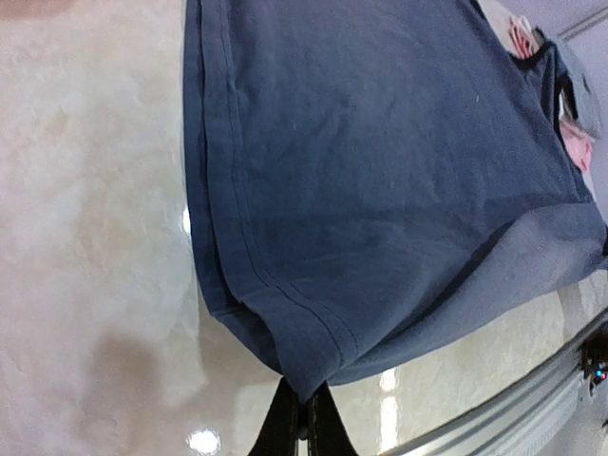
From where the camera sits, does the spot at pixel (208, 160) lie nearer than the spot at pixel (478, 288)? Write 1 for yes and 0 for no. 1
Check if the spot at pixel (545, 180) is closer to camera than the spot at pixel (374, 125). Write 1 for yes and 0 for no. 0
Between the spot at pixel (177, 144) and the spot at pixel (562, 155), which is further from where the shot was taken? the spot at pixel (562, 155)
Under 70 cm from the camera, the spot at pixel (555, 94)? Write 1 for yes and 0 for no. 1
